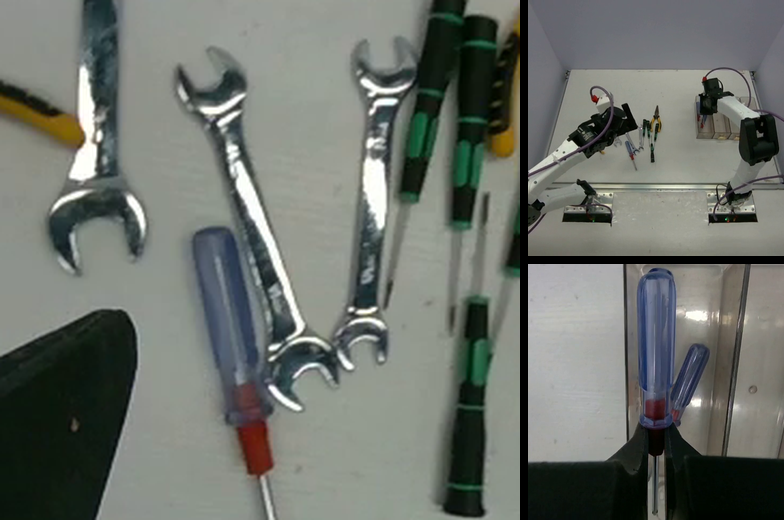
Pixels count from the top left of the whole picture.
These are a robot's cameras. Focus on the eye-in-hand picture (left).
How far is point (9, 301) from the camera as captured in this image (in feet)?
1.152

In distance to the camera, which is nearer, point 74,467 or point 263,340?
point 74,467

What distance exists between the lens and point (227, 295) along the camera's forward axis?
35.0 centimetres

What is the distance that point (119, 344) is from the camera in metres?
0.153

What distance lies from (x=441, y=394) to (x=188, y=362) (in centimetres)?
11.3

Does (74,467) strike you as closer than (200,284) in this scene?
Yes

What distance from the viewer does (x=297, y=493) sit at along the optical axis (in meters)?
0.366

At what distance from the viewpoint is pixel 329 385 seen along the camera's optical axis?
36.8cm

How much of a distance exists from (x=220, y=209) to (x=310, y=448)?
0.109 m

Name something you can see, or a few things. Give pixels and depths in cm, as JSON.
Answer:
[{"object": "blue-handled screwdriver", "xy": [235, 355], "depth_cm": 35.0}]

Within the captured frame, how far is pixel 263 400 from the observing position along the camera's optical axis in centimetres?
35.4

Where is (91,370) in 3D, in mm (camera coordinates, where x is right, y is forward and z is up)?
(-26, 139, -17)

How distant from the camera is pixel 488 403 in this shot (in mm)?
378

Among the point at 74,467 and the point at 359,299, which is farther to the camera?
the point at 359,299

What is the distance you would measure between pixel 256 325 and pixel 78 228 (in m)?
0.082

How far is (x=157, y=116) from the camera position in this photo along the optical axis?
36.0 cm

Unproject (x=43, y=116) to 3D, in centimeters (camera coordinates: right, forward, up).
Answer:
(-8.1, 34.0, 5.5)

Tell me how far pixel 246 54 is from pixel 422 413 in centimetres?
17.6
